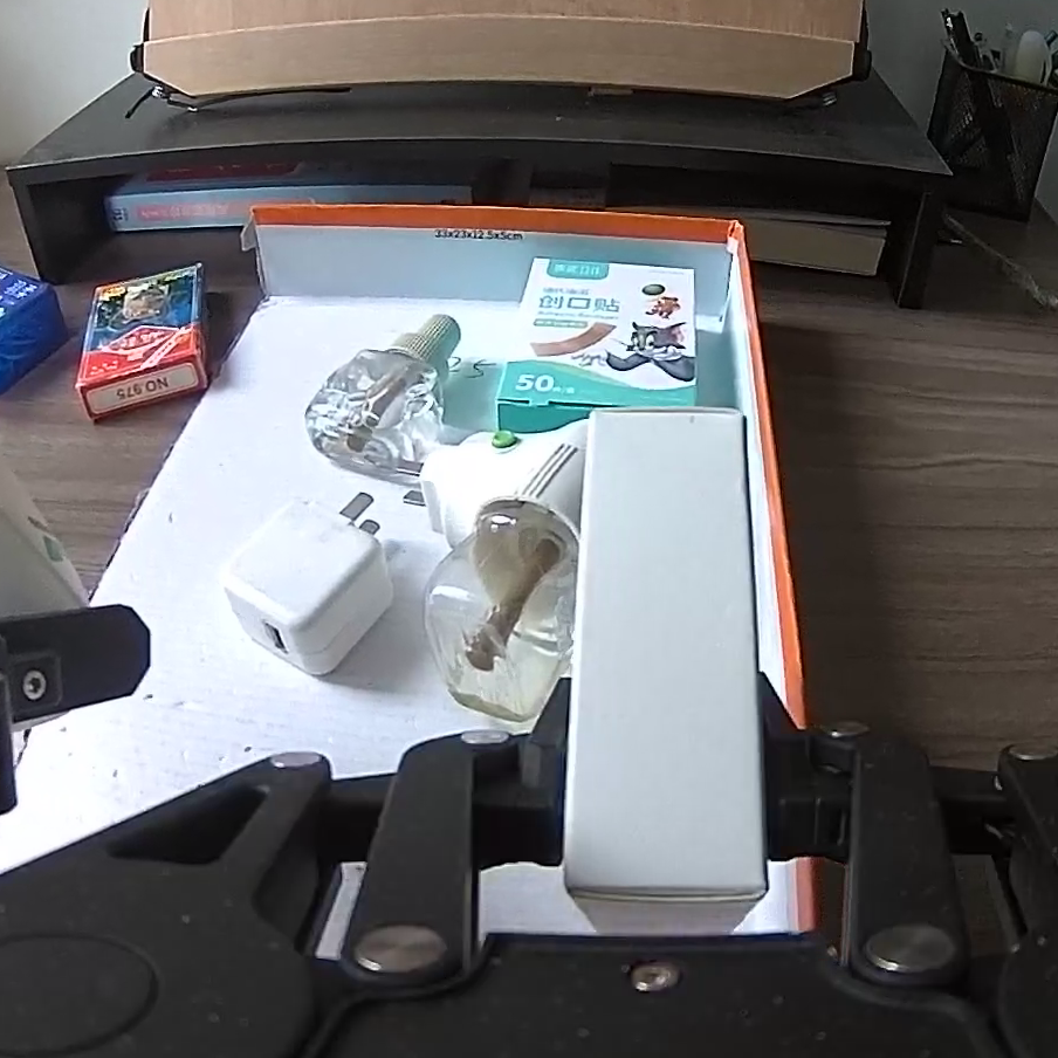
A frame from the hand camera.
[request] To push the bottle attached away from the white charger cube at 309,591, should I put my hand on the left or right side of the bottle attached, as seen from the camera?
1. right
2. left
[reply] 2
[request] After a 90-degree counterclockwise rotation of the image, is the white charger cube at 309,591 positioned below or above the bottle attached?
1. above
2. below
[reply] 2
